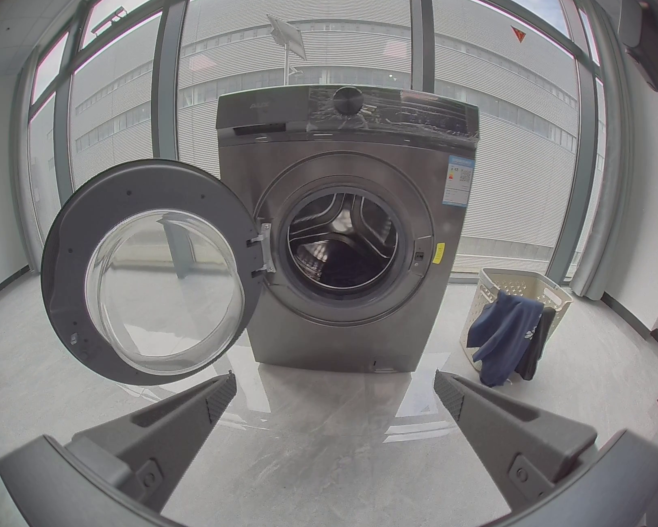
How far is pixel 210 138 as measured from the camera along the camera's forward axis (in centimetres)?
108.4

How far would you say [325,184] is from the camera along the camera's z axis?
1.465 ft

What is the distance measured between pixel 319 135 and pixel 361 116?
9.2 centimetres

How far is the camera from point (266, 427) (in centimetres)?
50.6

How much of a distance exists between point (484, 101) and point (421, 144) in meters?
1.161

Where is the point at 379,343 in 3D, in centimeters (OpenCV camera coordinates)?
(15.9, 25.0, 62.2)

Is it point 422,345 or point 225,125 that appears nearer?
point 225,125

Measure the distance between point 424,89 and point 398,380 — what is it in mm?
1295

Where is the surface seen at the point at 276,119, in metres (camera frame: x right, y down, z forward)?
(-0.108, -0.295, 0.377)

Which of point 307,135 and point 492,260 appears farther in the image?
point 492,260

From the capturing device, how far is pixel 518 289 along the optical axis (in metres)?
0.743

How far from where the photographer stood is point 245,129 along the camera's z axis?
1.298ft

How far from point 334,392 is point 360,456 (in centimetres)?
22.4

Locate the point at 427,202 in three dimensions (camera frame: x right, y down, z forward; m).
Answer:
(0.220, -0.138, 0.439)

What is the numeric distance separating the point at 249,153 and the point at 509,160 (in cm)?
154.8

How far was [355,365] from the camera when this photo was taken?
67.4 centimetres

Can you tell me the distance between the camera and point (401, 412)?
55.9 centimetres

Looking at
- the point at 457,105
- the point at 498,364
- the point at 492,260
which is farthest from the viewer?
the point at 492,260

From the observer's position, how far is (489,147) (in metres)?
1.014

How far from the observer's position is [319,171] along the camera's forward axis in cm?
43.7

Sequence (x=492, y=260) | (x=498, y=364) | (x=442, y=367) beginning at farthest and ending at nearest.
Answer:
(x=492, y=260), (x=442, y=367), (x=498, y=364)

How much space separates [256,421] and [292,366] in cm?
22.9

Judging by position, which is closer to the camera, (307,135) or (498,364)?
(307,135)
